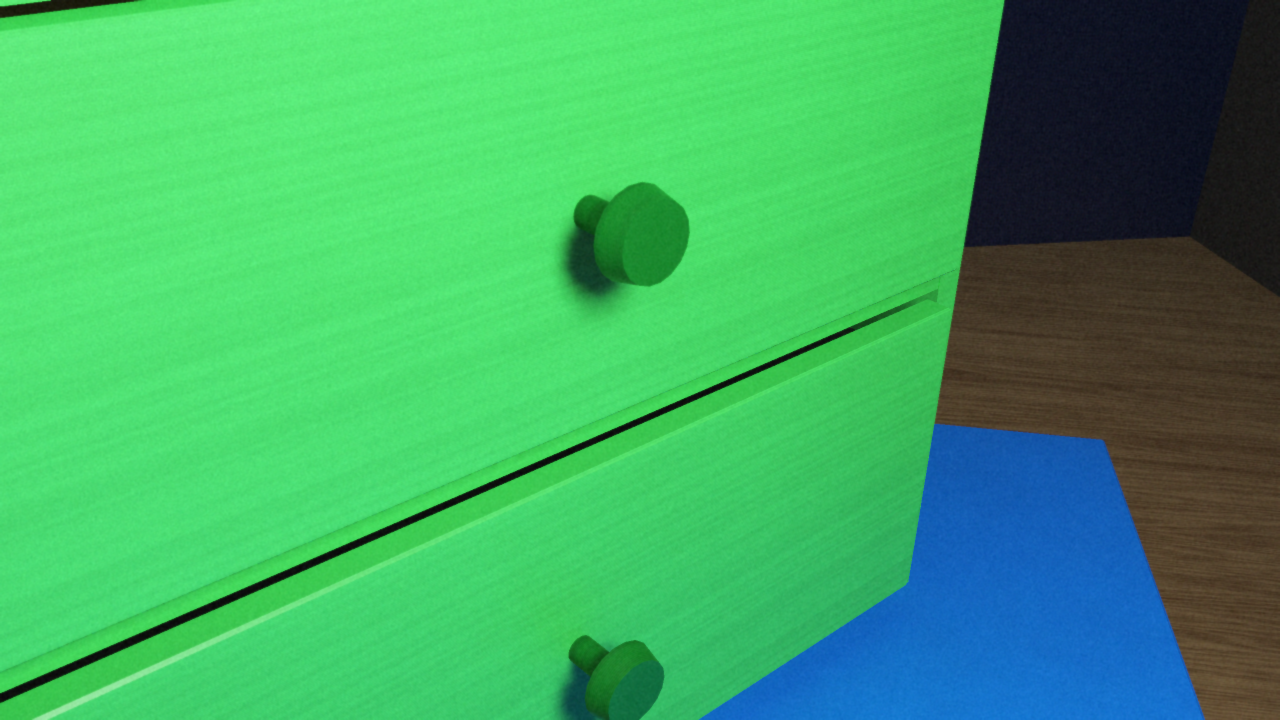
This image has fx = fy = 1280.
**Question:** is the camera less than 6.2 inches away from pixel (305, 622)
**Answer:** nope

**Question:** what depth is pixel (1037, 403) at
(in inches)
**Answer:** roughly 97.1 inches

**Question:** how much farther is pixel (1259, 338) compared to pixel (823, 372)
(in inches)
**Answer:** roughly 90.3 inches

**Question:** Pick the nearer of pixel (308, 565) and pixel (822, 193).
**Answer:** pixel (822, 193)

